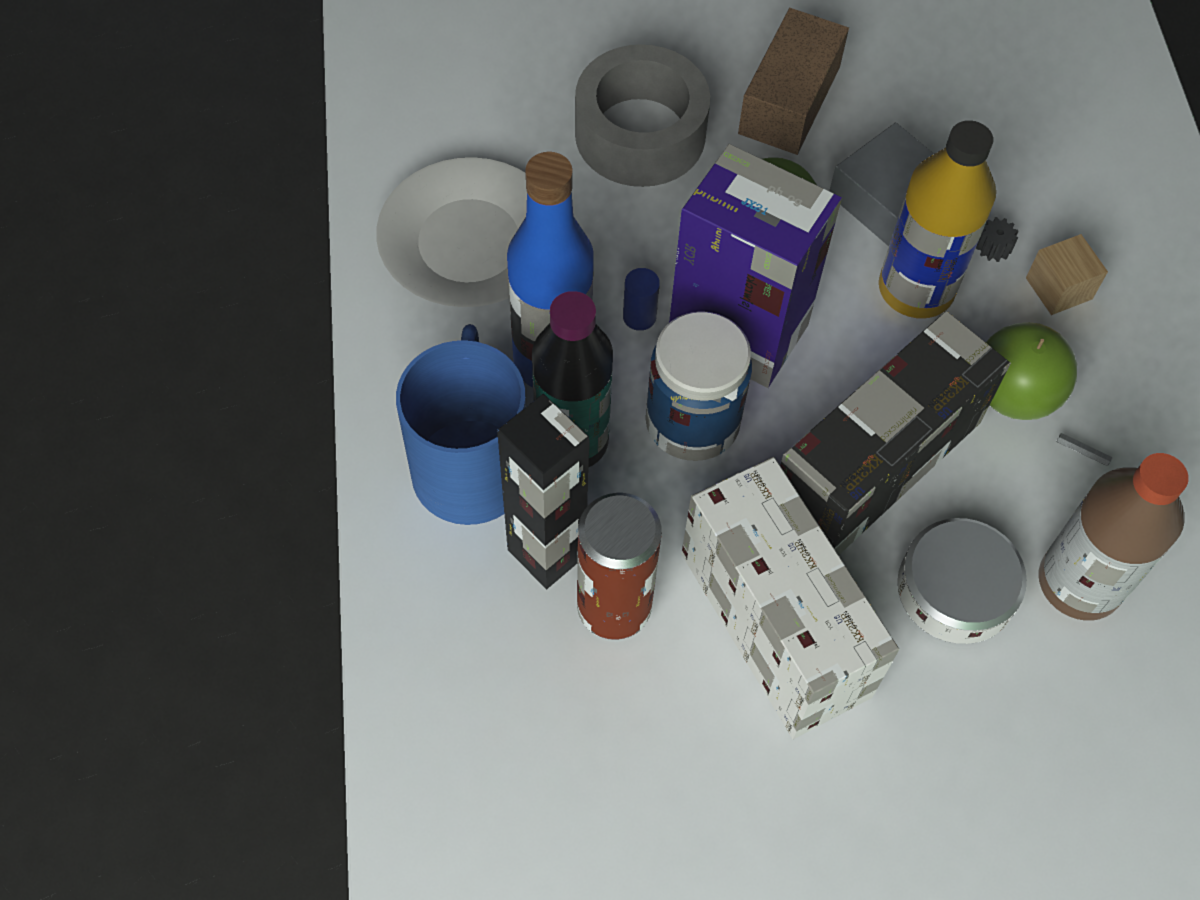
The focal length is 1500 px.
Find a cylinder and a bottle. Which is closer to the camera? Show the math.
Cylinder: at (640, 299), depth: about 113.6 cm
Bottle: at (545, 255), depth: about 100.6 cm
Compare the depths: 100.6 < 113.6
Closer to the camera: bottle
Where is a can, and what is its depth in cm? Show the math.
Pixel: (617, 564)
Edges: (577, 565), (656, 567)
Size in pixels = sqrt((656 - 577)^2 + (567 - 565)^2) = 79 px
Physical size: about 5.1 cm
Depth = focal length * physical size / size in pixels = 1500 * 5.1 / 79 = 96.8 cm
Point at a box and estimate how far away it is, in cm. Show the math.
Pixel: (894, 428)
Edges: (808, 507), (985, 342)
Size in pixels = sqrt((985 - 808)^2 + (507 - 342)^2) = 242 px
Physical size: about 17.7 cm
Depth = focal length * physical size / size in pixels = 1500 * 17.7 / 242 = 109.7 cm
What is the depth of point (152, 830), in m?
1.77
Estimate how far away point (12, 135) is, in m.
2.25
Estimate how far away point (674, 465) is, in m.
1.12
